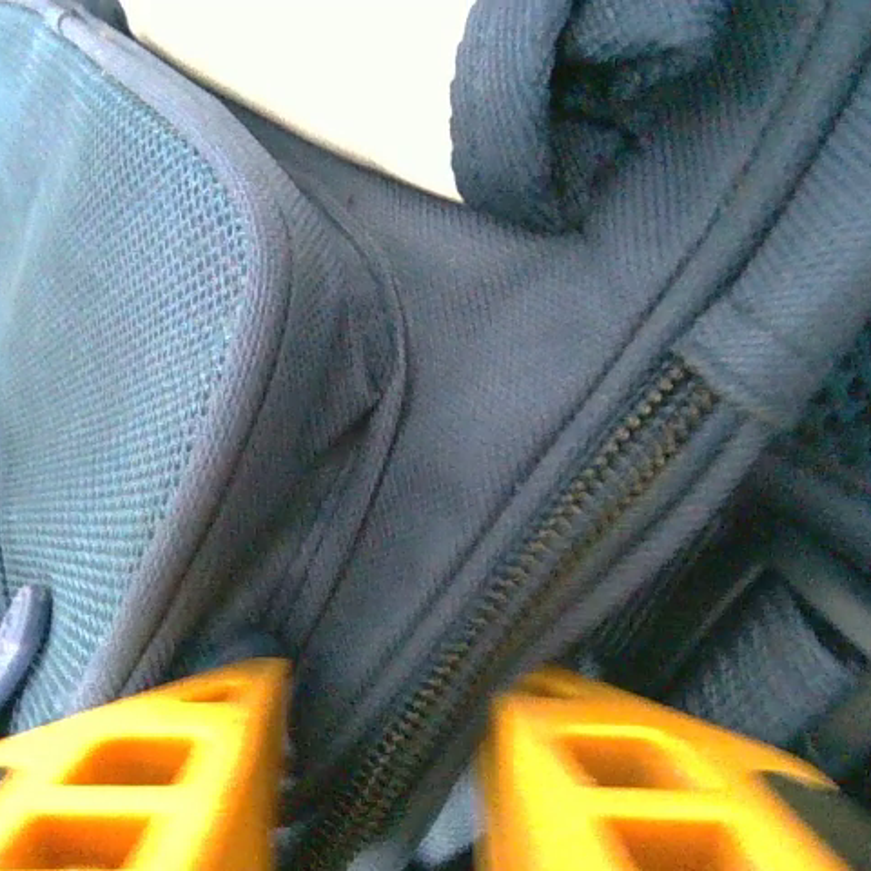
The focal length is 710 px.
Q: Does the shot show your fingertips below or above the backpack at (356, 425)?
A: below
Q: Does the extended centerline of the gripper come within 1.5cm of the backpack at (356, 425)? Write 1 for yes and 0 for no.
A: 0
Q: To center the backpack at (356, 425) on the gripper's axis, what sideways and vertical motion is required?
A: 0.5cm left, 3.3cm up
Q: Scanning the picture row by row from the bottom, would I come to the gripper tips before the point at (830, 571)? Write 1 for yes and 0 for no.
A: 1
